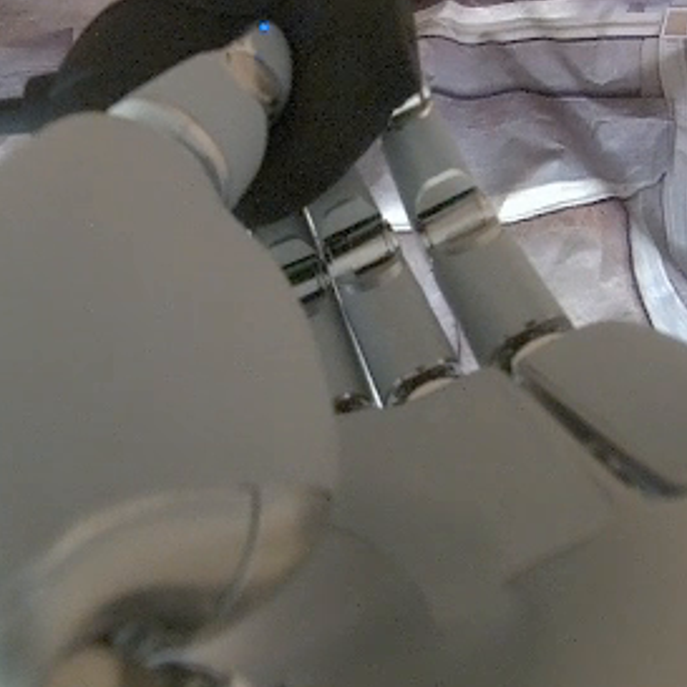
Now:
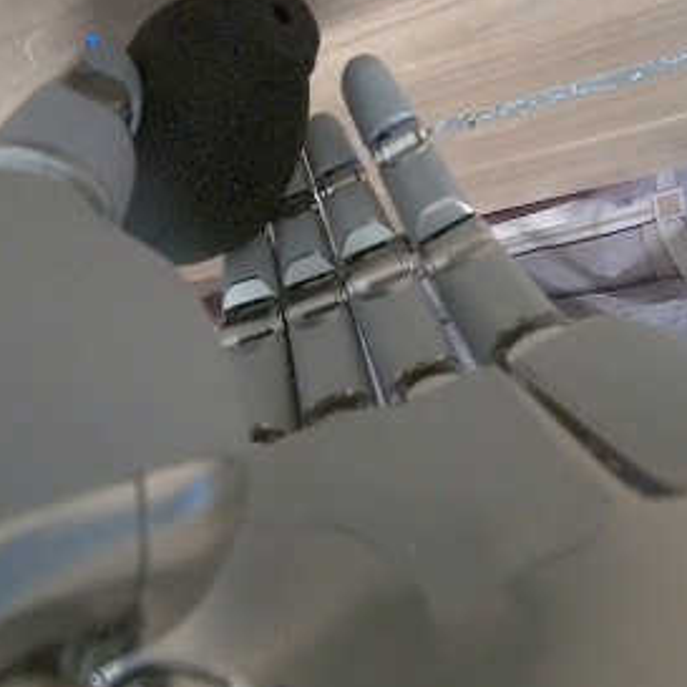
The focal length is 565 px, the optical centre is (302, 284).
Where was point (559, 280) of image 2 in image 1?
[548, 76]
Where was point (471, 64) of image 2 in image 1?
out of view
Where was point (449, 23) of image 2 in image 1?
out of view
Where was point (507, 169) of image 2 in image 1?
out of view
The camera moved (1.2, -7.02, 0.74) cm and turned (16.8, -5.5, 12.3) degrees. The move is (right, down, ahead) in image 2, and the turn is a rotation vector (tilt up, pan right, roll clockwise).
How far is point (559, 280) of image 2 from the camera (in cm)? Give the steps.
Match in image 1: (548, 76)
Lens distortion: small, but non-square pixels can throw off triangulation
Depth by eye: about 53.3 cm
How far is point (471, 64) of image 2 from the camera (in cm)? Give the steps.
Match in image 1: out of view, so can't triangulate
Depth by eye: about 23.4 cm
